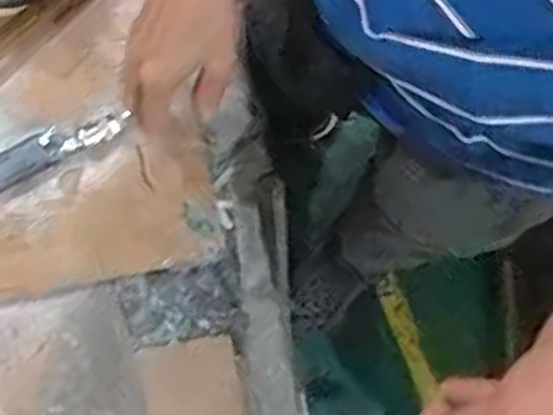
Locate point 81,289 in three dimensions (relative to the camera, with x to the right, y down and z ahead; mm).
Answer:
(-170, 71, 672)

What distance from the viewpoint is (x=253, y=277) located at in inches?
28.55

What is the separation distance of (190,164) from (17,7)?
204 mm

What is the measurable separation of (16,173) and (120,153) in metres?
0.09

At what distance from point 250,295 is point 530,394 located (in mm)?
257

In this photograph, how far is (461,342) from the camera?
1.42 metres

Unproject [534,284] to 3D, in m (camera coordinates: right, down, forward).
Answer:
(0.415, 0.120, 1.415)

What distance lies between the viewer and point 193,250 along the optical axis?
690 mm

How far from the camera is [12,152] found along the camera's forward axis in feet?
2.11

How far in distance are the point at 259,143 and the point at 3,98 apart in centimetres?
24.2

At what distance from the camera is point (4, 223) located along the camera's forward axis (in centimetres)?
65.0

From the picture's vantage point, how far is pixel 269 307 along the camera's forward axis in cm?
73.9

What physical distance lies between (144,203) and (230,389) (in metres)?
0.17

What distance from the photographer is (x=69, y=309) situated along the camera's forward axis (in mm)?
668

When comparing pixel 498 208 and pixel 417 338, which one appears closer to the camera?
pixel 498 208

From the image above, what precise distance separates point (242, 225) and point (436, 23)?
307mm

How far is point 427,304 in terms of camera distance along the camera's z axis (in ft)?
4.70

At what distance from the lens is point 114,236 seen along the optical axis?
676mm

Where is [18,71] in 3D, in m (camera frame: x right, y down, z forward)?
(-0.230, -0.120, 0.663)
